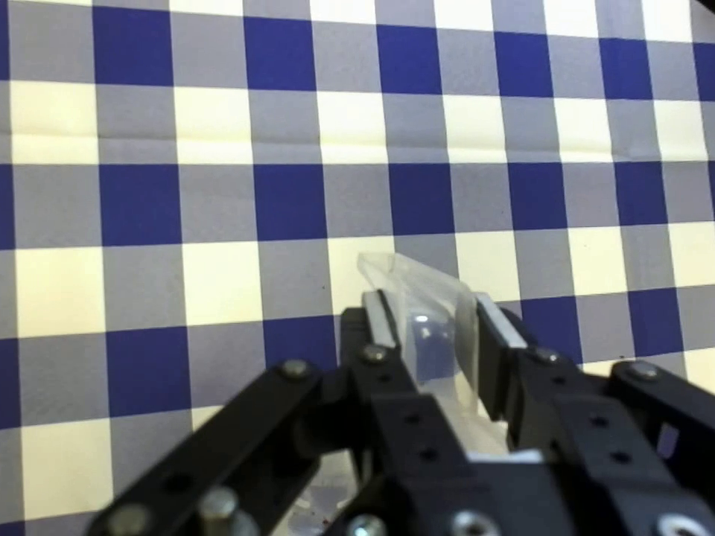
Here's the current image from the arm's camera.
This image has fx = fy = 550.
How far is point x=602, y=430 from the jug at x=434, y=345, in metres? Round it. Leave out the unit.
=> 0.07
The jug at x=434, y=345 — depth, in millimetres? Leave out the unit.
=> 162
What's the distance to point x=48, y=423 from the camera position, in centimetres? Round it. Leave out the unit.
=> 27
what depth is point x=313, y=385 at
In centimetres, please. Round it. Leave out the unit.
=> 11
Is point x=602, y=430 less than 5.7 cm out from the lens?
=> No
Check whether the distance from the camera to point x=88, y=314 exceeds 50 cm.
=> No
